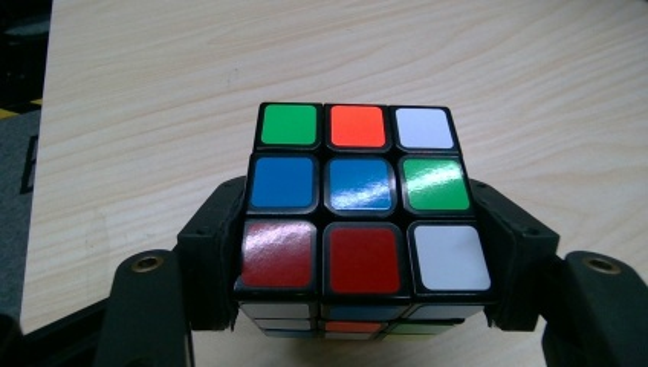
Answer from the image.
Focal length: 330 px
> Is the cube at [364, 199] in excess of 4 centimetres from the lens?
Yes
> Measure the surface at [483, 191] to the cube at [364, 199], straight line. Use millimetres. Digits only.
33
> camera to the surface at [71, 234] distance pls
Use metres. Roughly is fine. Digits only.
0.15
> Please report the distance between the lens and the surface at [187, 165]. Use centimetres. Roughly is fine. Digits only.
17
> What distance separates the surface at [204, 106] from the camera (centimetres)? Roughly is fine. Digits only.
19
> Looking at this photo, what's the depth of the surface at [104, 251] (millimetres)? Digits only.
149
